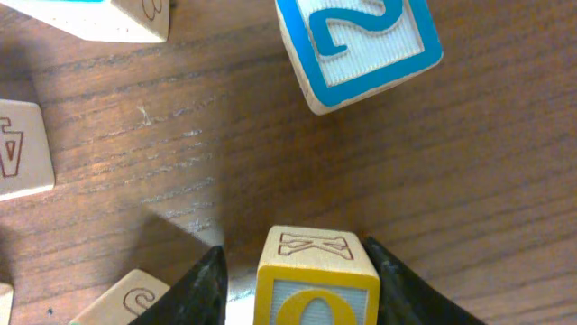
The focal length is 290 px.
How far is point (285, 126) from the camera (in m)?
0.098
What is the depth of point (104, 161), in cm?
10.2
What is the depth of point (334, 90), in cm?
6.6
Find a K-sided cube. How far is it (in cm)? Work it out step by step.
Pixel: (317, 276)
Opposite edges: (257, 275), (377, 275)
Size in pixels = 377 - 257 = 120 px
Physical size: about 3.0 cm
Depth = focal length * physical size / size in pixels = 290 * 3.0 / 120 = 7.2 cm
